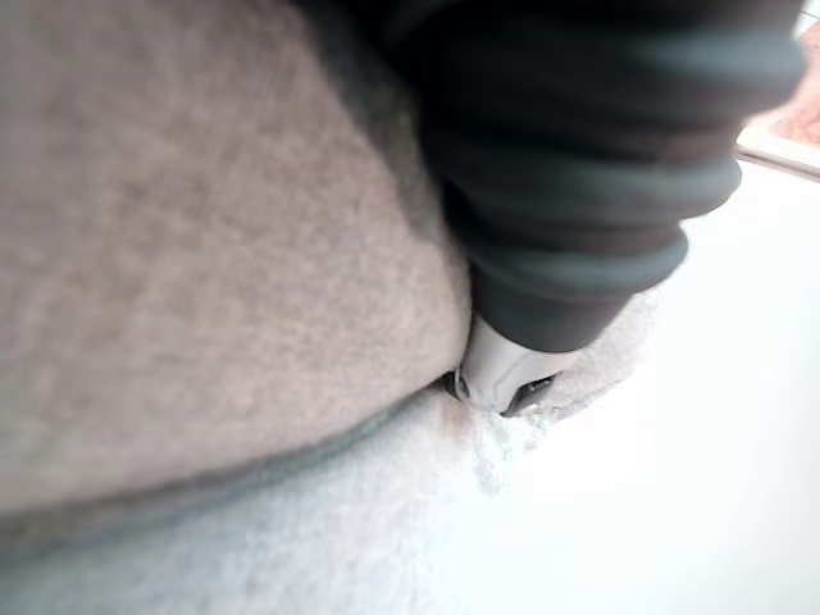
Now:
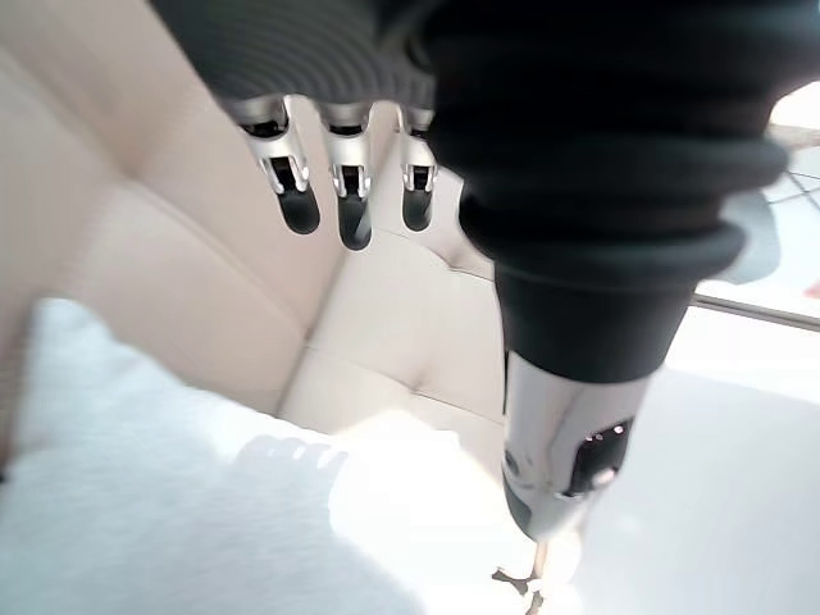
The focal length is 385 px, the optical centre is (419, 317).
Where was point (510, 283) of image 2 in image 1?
on the gripper
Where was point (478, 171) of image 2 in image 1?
on the gripper
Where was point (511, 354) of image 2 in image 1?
on the gripper
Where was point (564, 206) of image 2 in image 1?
on the gripper
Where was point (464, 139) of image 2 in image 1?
on the gripper
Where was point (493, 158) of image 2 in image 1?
on the gripper
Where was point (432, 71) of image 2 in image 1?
on the gripper
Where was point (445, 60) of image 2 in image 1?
on the gripper
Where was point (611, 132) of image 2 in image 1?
on the gripper
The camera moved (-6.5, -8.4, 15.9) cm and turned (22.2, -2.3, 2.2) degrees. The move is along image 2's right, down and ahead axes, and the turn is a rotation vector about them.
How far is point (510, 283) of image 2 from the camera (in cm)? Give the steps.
Same point in image 1: it moves with the camera, so can't triangulate
Depth by eye ≈ 7.7 cm
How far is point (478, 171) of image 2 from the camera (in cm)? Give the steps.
Same point in image 1: it moves with the camera, so can't triangulate
Depth by eye ≈ 6.9 cm
